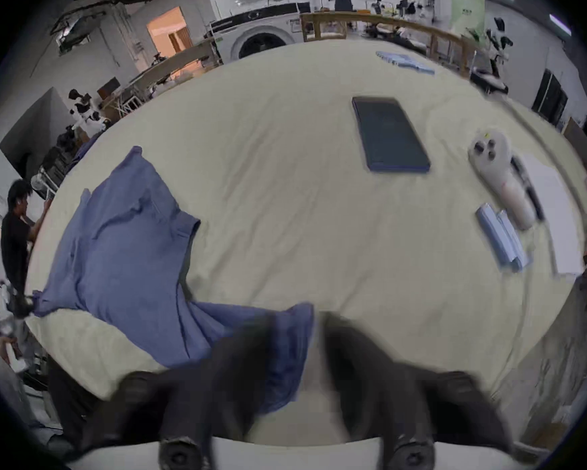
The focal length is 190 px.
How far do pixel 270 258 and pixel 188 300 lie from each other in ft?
0.259

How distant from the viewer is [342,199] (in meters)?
0.176

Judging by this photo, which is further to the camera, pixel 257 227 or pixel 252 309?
pixel 257 227

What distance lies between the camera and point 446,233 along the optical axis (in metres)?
0.141

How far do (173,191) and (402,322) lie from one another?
301 mm

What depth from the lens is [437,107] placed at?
0.225 metres

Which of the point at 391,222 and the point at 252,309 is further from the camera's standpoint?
the point at 391,222

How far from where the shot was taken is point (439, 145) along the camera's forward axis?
186mm

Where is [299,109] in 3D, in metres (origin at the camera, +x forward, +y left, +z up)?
(0.259, -0.009, 0.197)

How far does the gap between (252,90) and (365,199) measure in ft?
1.209

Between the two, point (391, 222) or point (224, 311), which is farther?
point (391, 222)

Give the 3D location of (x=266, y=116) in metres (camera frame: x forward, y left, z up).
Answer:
(0.265, 0.043, 0.187)

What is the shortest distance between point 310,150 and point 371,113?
0.123 m

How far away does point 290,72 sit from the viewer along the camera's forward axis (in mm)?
363

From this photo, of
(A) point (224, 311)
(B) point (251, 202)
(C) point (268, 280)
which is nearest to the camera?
(A) point (224, 311)

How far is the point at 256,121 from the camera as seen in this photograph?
26.5cm

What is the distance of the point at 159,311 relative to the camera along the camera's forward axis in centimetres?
12.4

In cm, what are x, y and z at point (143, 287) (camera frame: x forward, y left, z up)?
(13.5, 13.7, -4.9)

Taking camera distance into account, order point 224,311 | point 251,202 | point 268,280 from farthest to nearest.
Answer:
point 251,202
point 268,280
point 224,311

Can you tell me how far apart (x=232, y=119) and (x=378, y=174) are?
26.3 centimetres

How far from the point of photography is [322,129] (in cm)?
22.7

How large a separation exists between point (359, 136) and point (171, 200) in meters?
0.252

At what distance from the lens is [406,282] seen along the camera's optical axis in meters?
0.133
